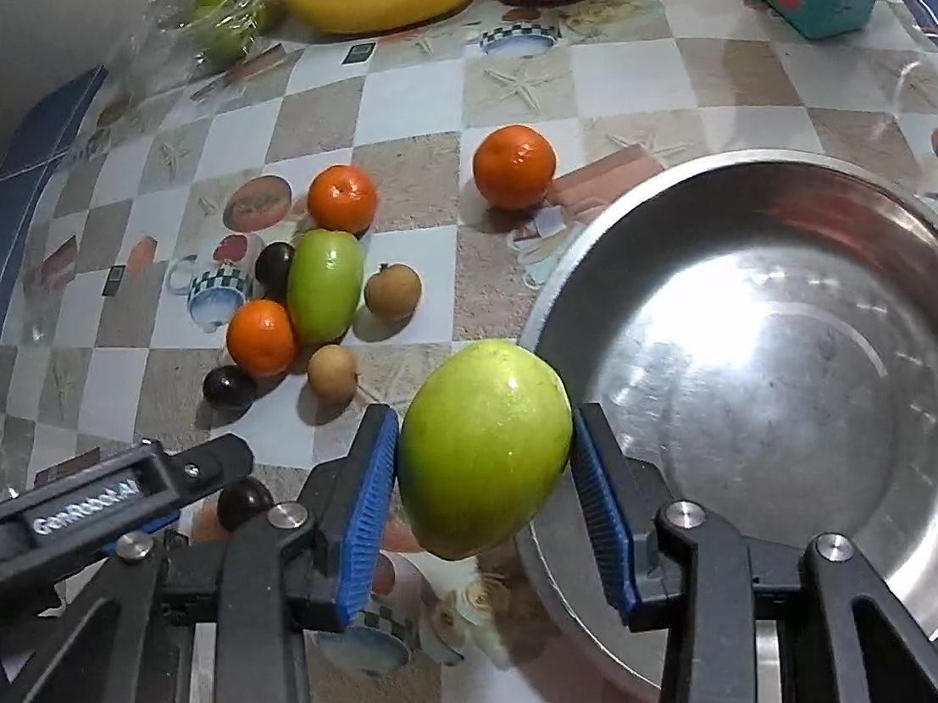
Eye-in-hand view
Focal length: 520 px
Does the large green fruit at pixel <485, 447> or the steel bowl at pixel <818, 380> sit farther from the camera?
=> the steel bowl
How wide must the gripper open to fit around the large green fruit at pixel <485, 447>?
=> 3.7 centimetres
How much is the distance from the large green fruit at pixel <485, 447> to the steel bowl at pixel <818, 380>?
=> 17.0 centimetres
